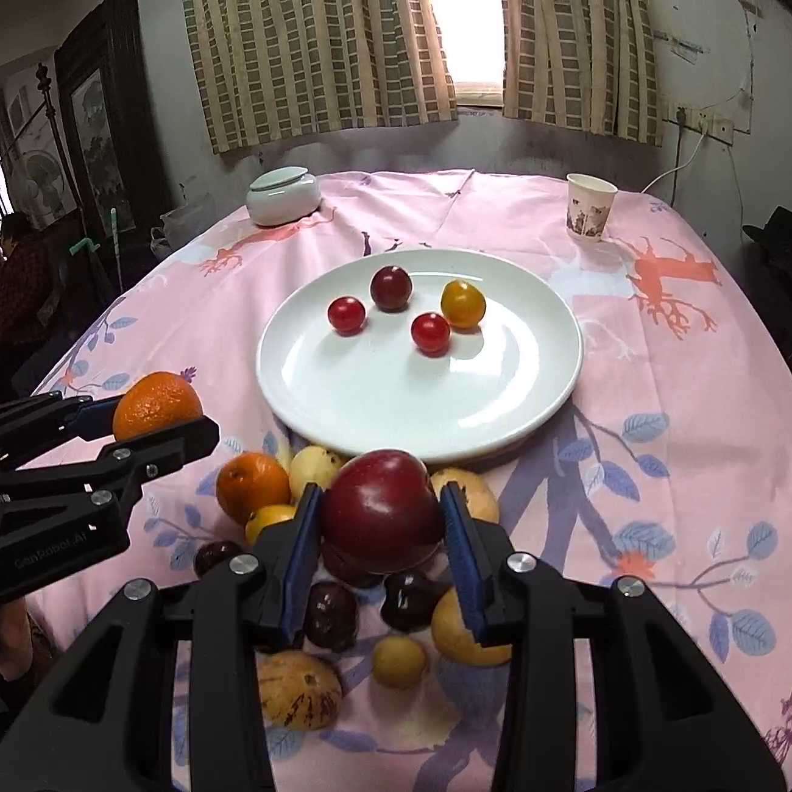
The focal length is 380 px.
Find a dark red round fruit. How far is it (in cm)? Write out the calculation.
Pixel: (390, 287)
Endpoints: (391, 265), (391, 311)
Span in the image = 311 − 265 = 46 px
Physical span ≈ 4.3 cm
Distance from the camera = focal length × physical span / span in the image = 380 × 4.3 / 46 = 35.5 cm
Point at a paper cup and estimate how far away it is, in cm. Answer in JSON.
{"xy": [590, 196], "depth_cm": 37.4}
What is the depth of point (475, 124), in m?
0.915
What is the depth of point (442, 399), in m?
0.267
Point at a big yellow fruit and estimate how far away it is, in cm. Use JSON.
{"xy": [455, 641], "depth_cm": 13.8}
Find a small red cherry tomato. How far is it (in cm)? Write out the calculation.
Pixel: (431, 331)
Endpoints: (431, 312), (431, 354)
Span in the image = 354 − 312 = 42 px
Physical span ≈ 3.3 cm
Distance from the camera = focal length × physical span / span in the image = 380 × 3.3 / 42 = 29.9 cm
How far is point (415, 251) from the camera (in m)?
0.372
